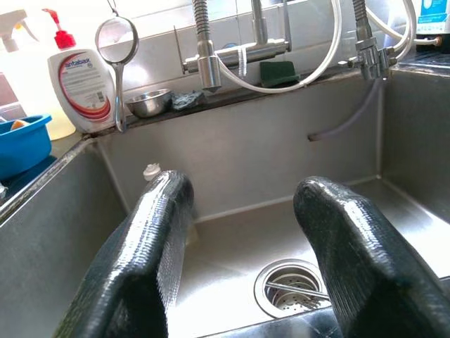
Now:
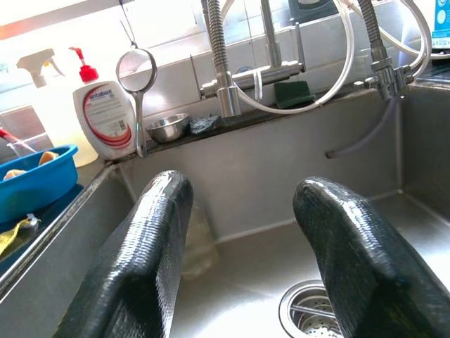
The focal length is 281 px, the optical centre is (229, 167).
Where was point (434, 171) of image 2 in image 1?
[411, 156]
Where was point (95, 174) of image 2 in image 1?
[71, 147]
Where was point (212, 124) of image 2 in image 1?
[195, 100]
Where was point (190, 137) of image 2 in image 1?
[172, 113]
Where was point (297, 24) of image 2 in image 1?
[285, 1]
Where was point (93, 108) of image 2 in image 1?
[69, 77]
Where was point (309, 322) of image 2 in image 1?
[283, 299]
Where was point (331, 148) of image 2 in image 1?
[313, 130]
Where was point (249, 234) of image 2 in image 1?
[229, 215]
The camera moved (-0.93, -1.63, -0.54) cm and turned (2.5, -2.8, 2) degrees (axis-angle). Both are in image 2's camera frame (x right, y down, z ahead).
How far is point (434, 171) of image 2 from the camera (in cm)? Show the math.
Match in image 1: (411, 156)
Lens distortion: small
With the camera's turn undone = (411, 156) rotated by (-2.5, 2.8, -2) degrees = (431, 161)
Disparity in y = 161 − 171 = -10 px
Pixels from centre = 161 − 167 = -6 px
Depth = (focal length × move down − pixels from centre × move ahead) ÷ disparity = (281 × (-1.63) − (-6) × (-0.54)) ÷ (-10) = (-458.03 − 3.24) ÷ (-10) = -461.27 ÷ (-10) = 46.1 cm
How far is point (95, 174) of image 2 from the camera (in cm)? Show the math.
Match in image 1: (71, 147)
Lens distortion: small
With the camera's turn undone = (71, 147) rotated by (-2.5, 2.8, -2) degrees = (88, 165)
Disparity in y = 165 − 174 = -9 px, too small to triangulate
Depth by eye ≈ 46.4 cm
